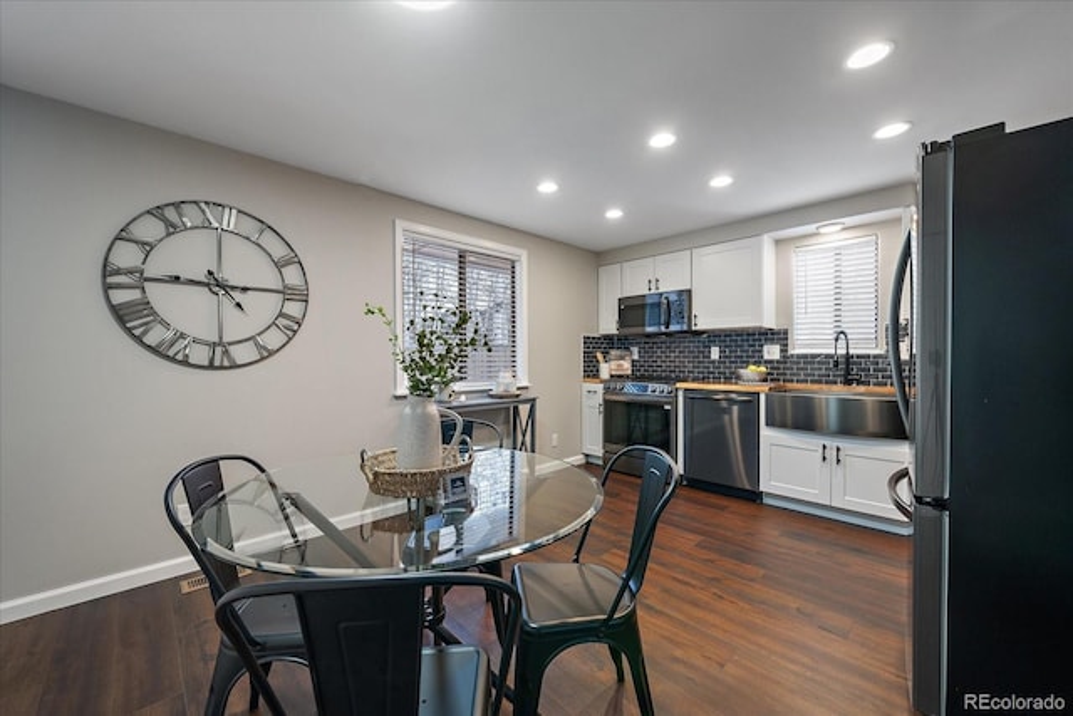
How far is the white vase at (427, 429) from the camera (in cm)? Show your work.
Endpoints: (425, 396), (425, 469)
Real span ≈ 26.5 cm
Span in pixels = 469 - 396 = 73 px
Focal length ≈ 430 px
Depth = focal length · real span / span in pixels = 430 · 26.5 / 73 = 156.1 cm
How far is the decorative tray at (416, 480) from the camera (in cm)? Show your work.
Endpoints: (360, 471), (471, 467)
Real span ≈ 39.5 cm
Span in pixels = √((471 - 360)² + (471 - 467)²) = 111 px
Depth = focal length · real span / span in pixels = 430 · 39.5 / 111 = 153.0 cm
